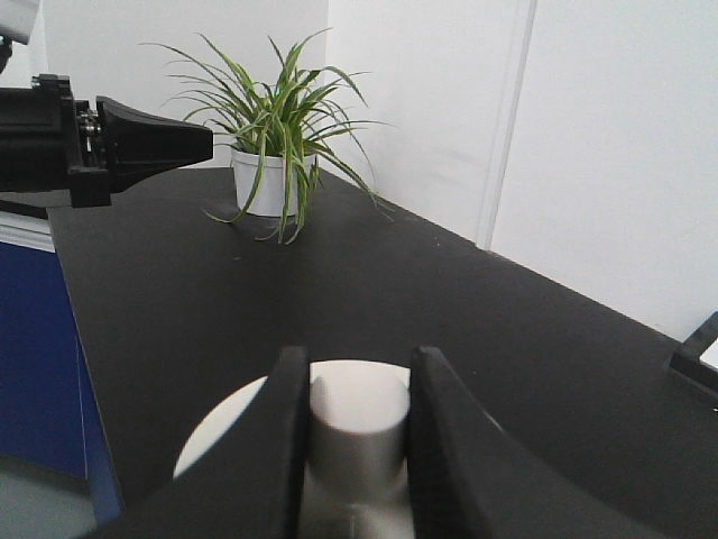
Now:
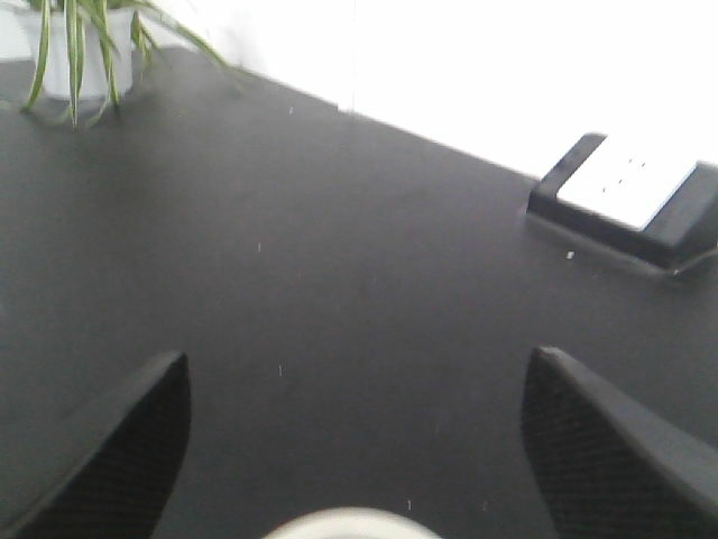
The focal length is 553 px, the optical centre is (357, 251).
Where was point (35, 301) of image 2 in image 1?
hidden
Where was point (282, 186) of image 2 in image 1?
[464, 319]
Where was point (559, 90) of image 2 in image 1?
[692, 272]
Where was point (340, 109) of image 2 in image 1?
[478, 246]
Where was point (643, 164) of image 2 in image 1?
out of view
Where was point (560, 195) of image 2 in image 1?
[703, 359]
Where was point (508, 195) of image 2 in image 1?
[652, 351]
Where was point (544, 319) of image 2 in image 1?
[711, 459]
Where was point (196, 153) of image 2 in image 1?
[384, 279]
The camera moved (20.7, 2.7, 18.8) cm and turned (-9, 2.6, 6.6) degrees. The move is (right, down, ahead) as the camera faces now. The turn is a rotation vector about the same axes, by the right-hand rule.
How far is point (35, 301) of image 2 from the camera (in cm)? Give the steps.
In image 1: hidden, so can't triangulate
Estimated depth ≈ 42.1 cm
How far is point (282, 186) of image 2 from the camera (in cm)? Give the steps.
In image 1: (464, 319)
Lens distortion: small
Corrected for the turn = (464, 319) rotated by (9, -2.6, -6.6) degrees = (440, 221)
Disparity in x = 440 − 282 = 158 px
Pixels from centre = 440 − 357 = 83 px
Depth = (focal length × move right − pixels from centre × move ahead) / disparity = (553 × 20.7 − 83 × 18.8) / 158 = (11447.1 − 1560.4) / 158 = 9886.7 / 158 = 62.6 cm
